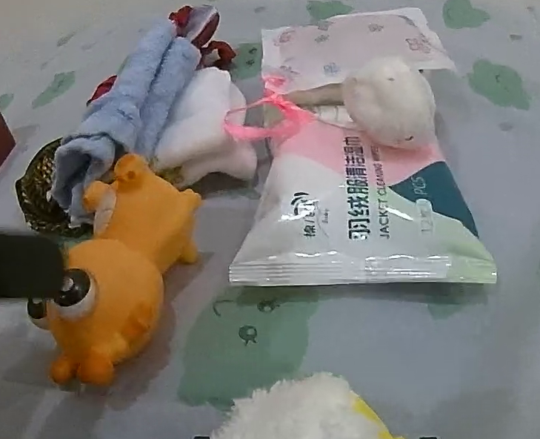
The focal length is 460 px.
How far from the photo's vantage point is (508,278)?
161mm

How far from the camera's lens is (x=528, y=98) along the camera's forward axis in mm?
259

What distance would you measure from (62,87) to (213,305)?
0.359 meters

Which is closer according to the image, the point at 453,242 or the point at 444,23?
the point at 453,242

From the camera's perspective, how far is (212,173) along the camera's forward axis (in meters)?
0.242

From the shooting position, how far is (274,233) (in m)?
0.168

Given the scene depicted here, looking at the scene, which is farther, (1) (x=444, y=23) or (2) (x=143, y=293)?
(1) (x=444, y=23)

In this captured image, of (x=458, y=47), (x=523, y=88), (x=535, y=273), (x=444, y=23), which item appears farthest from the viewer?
(x=444, y=23)

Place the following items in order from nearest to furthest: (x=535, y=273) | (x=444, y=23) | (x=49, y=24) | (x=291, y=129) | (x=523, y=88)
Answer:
(x=535, y=273), (x=291, y=129), (x=523, y=88), (x=444, y=23), (x=49, y=24)

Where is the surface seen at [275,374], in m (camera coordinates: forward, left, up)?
(0.148, -0.002, -0.052)

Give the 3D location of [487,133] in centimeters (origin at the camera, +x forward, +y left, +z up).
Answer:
(23.4, -11.9, 5.4)

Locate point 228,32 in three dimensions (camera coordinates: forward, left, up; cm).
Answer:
(40.9, 4.2, 17.9)

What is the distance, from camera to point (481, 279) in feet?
0.493

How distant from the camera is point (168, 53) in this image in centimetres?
23.7

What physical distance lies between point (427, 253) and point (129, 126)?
134 mm

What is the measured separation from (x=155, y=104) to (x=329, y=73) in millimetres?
85

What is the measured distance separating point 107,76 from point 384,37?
280 millimetres

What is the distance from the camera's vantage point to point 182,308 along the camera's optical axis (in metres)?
0.177

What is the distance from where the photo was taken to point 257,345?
15.7 centimetres

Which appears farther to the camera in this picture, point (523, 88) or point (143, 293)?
point (523, 88)

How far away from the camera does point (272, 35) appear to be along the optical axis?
0.268 metres

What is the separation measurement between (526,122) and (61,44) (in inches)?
21.87

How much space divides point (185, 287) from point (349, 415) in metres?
0.106
